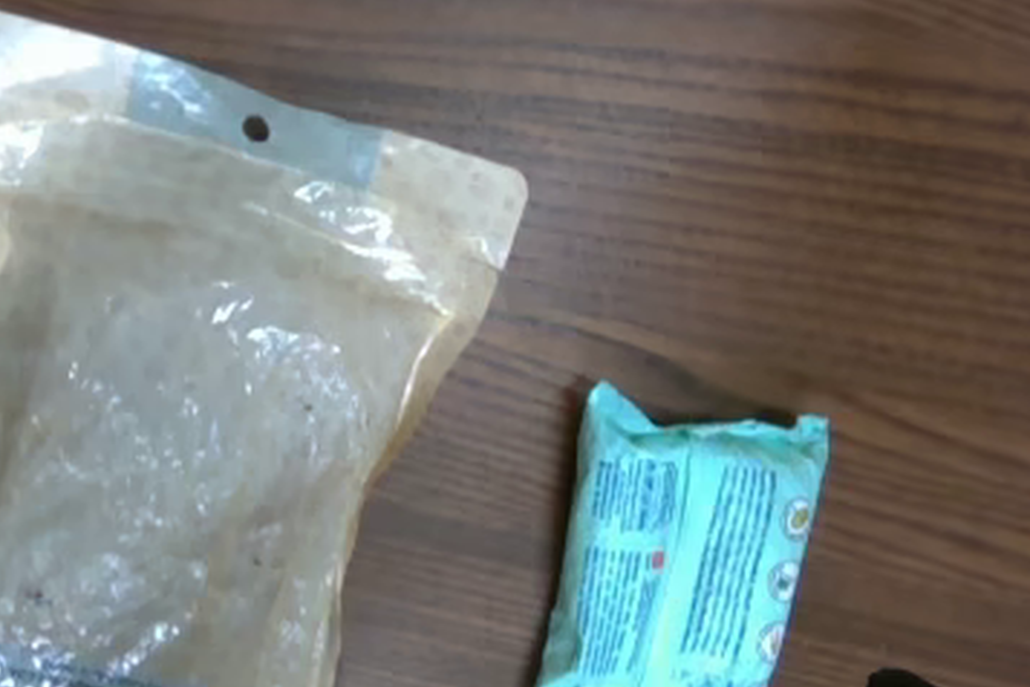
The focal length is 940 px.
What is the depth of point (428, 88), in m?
0.28
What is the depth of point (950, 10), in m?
0.30
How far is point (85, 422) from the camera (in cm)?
24.1
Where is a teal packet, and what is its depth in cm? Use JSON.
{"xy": [696, 492], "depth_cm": 27.5}
